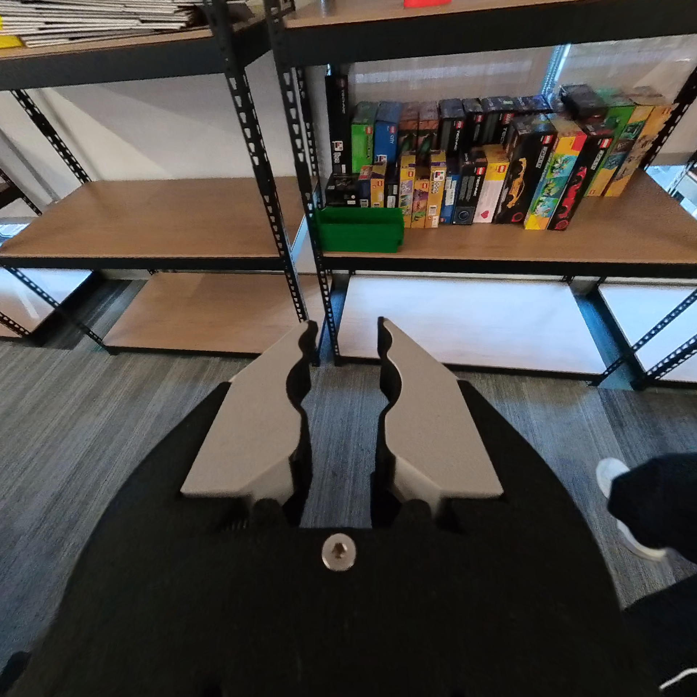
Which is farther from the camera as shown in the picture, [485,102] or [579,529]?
[485,102]

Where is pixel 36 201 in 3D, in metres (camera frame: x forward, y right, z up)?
(1.663, -1.776, 0.835)

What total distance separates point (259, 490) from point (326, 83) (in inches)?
45.96

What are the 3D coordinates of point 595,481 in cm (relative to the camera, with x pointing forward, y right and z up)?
(109.7, 92.7, -49.8)

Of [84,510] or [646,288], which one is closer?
[84,510]

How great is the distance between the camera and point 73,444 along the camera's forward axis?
1.349 metres

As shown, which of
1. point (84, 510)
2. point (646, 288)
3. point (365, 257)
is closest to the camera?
point (365, 257)

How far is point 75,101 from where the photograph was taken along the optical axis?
1.247 metres

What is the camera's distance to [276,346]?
11.2 cm

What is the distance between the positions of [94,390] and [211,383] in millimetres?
621

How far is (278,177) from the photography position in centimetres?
137.1

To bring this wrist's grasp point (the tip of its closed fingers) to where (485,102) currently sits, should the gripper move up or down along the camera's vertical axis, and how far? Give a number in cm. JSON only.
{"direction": "up", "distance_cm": 80.6}

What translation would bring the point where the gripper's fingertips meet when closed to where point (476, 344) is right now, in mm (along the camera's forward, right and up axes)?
(1255, 618, 4)

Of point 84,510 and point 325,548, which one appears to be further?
point 84,510

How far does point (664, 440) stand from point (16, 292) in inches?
141.95

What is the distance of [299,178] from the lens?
78.8cm

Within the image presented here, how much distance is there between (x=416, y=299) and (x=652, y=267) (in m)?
0.922

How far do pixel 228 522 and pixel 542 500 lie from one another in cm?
6.6

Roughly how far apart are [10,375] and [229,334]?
4.116ft

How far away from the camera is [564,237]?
928 mm

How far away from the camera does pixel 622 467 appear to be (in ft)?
3.423

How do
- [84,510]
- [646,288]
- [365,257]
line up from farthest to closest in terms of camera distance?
[646,288], [84,510], [365,257]

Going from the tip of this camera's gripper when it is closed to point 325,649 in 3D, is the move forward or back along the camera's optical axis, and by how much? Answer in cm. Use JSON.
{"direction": "back", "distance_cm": 11.2}

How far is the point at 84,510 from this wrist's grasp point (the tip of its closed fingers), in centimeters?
160.9

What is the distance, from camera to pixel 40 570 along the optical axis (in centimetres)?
105.8

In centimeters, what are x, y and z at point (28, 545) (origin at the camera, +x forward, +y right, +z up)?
(110.9, -121.4, -74.9)

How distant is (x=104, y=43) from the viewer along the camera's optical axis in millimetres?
609
